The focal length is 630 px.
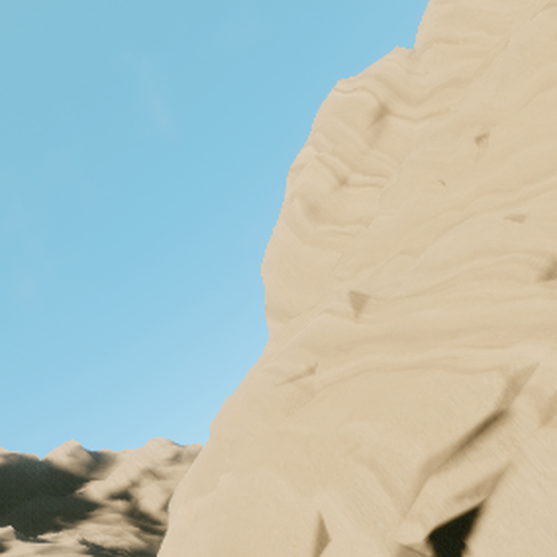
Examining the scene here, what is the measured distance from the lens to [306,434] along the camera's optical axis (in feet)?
33.9

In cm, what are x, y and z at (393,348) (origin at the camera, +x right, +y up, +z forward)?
(188, -124, 1080)

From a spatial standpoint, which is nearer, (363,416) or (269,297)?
(363,416)

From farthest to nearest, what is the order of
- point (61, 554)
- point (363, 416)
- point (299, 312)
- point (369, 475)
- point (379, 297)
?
point (61, 554) → point (299, 312) → point (379, 297) → point (363, 416) → point (369, 475)

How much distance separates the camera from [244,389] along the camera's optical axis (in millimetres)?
13137

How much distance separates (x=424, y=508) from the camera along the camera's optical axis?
8.41 m

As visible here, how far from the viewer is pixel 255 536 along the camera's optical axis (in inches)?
376

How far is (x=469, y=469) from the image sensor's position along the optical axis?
27.7ft

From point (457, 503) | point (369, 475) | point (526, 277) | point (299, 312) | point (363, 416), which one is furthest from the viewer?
point (299, 312)

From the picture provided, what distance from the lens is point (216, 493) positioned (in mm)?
11245

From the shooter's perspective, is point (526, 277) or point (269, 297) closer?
point (526, 277)

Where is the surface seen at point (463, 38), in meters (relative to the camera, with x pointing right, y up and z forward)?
(6.18, 7.93, 24.64)

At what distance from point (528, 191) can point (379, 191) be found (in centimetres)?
850

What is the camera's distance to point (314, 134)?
2577cm

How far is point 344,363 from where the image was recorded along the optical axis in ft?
37.9

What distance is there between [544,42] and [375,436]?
1410 centimetres

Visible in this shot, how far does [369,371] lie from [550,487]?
335cm

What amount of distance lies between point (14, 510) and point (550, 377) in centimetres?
7577

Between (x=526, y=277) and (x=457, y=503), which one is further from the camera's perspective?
(x=526, y=277)

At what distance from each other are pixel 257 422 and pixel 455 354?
12.7ft

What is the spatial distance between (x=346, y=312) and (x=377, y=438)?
13.2 feet

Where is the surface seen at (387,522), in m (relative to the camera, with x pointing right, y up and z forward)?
(1.55, -3.50, 8.70)

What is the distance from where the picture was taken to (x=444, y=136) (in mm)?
19925
